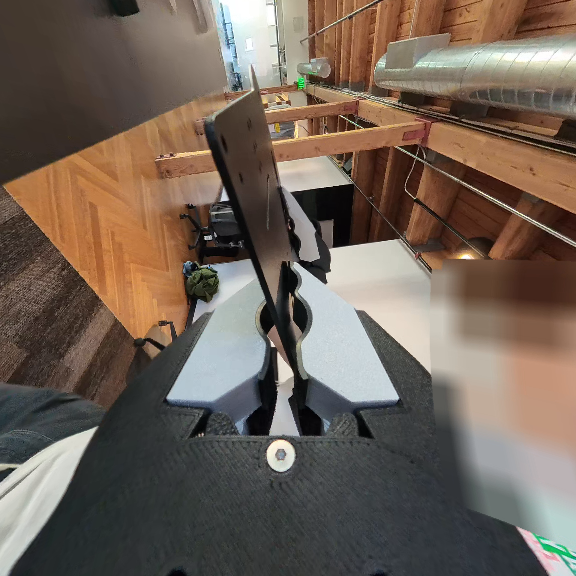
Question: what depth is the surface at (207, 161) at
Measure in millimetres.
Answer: The surface at (207, 161) sits about 2645 millimetres away.

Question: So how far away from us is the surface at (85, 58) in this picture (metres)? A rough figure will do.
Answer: Somewhere near 0.13 metres.

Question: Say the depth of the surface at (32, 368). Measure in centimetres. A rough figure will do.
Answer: I'd estimate 106 centimetres.

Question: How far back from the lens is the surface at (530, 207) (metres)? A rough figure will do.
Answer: The depth is 1.88 metres.

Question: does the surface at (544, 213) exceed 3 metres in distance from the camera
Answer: No

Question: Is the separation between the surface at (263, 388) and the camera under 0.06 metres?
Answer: No

